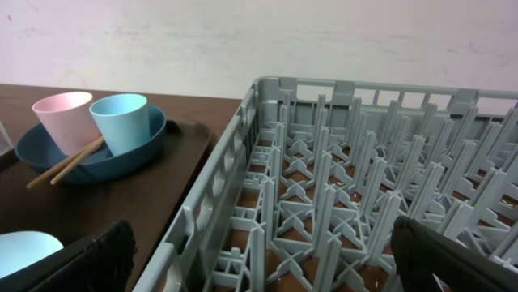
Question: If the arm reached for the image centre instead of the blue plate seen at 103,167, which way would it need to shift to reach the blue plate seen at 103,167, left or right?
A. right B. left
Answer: B

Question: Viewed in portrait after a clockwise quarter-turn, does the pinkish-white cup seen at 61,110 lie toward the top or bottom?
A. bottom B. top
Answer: B

